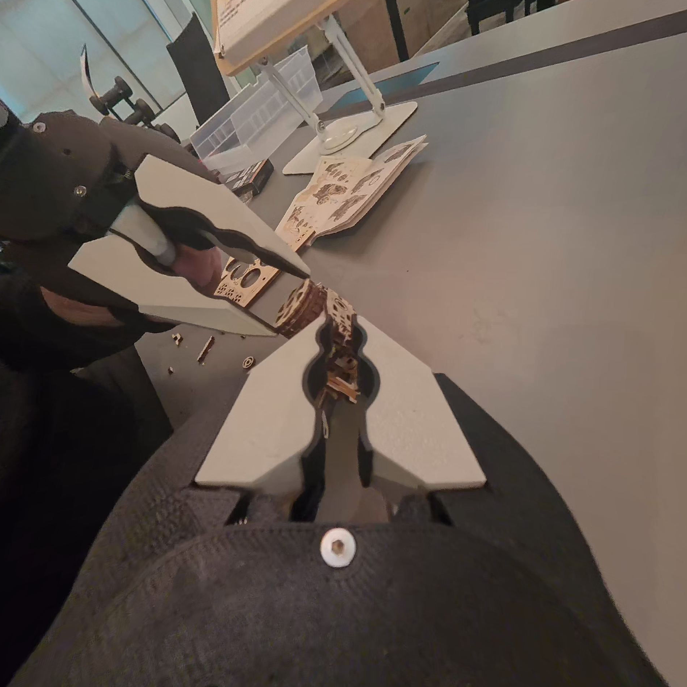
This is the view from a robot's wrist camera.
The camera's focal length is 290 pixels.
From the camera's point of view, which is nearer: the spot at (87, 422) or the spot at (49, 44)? The spot at (87, 422)
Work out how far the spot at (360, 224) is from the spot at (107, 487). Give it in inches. About 14.2 inches
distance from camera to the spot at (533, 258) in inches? About 8.2 inches
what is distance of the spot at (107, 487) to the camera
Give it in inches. About 10.2 inches
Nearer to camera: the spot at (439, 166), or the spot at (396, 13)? The spot at (439, 166)
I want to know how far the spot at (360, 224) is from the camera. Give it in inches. About 13.3 inches
